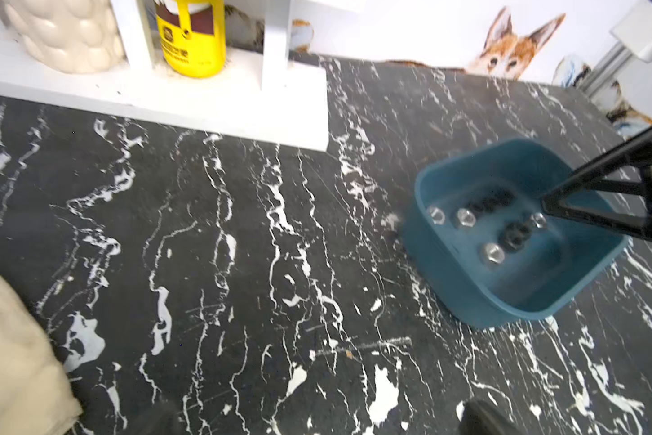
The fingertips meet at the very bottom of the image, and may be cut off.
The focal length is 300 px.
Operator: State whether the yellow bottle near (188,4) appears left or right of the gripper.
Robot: left
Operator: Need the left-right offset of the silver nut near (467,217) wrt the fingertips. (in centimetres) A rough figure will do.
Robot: right 17 centimetres
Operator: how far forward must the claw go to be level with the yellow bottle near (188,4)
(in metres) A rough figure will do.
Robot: 0.31 metres
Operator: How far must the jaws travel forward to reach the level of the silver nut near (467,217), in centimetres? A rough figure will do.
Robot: 27 centimetres
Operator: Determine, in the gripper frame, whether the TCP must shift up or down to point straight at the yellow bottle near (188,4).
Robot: up
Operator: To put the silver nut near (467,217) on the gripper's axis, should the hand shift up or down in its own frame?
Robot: down
